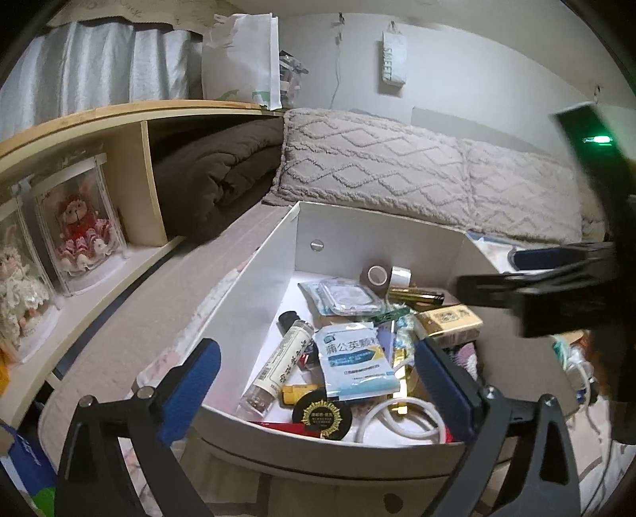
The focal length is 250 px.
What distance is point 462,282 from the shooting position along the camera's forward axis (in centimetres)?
13.0

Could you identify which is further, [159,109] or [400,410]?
[159,109]

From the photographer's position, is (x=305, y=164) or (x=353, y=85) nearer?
(x=305, y=164)

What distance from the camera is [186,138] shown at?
1.654 feet

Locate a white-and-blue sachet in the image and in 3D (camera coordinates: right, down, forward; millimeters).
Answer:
(356, 364), at (37, 83, 208)

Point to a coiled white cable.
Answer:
(402, 426)

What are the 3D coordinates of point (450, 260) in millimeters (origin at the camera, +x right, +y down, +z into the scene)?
(210, -20, 337)

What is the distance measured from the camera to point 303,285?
34.4cm

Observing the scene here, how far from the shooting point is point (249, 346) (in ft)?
0.68

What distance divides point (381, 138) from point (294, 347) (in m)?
0.71

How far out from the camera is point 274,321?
28.6 centimetres

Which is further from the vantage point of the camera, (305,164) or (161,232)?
(305,164)

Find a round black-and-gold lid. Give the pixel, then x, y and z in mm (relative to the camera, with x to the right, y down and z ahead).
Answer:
(322,414), at (6, 110, 168)

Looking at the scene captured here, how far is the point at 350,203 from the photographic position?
0.68 meters

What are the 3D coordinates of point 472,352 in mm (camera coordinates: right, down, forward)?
(171, 86, 215)

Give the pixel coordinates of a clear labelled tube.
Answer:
[278,364]

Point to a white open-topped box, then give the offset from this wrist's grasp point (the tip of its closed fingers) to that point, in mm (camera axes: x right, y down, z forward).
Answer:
(254, 278), offset (-50, -30, 69)

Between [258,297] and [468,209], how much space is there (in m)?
0.75

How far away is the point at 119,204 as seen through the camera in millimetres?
357

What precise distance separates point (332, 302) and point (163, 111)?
435 millimetres

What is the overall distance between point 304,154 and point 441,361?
27.99 inches

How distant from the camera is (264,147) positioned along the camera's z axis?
600mm
